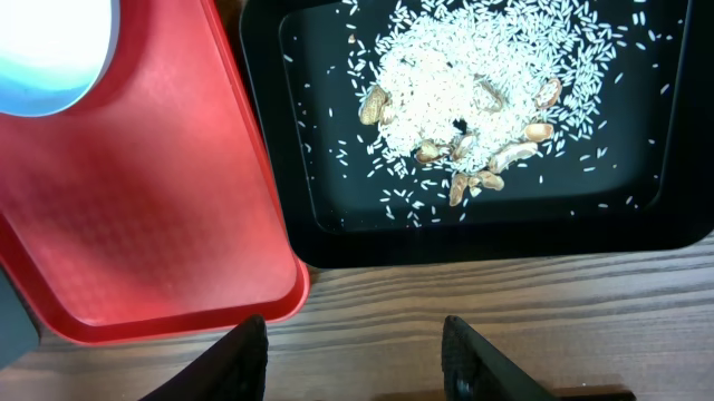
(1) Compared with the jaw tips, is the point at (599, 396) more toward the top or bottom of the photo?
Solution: bottom
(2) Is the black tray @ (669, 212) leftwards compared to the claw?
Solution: no
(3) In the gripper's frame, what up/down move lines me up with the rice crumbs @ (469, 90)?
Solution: 0.038 m up
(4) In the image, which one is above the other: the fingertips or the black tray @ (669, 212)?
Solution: the black tray @ (669, 212)
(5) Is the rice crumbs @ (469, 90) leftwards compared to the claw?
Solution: no
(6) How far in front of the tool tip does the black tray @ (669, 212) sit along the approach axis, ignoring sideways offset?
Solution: 0.147 m
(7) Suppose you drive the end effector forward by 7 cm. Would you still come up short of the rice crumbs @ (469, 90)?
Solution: yes
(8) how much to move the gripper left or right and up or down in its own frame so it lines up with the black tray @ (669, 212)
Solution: 0.213 m right, 0.037 m down
